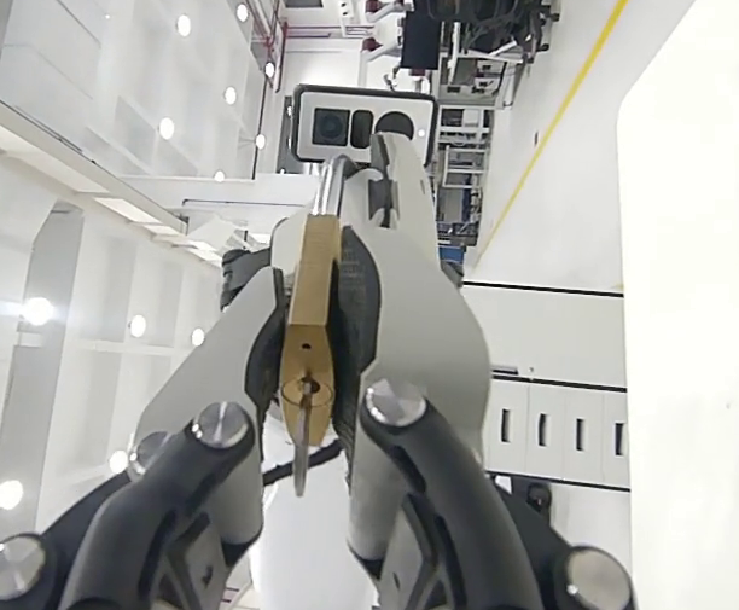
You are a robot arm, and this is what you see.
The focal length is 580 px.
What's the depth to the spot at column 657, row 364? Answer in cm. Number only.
57.7
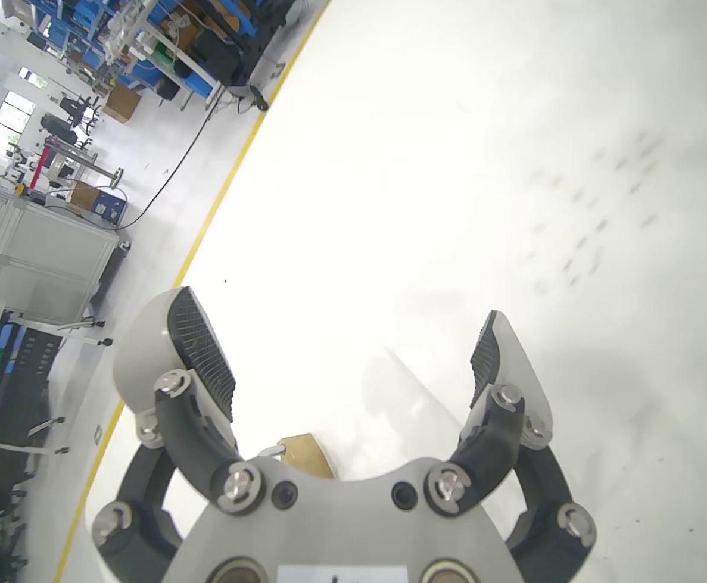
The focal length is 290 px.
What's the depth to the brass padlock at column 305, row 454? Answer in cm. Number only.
20.0
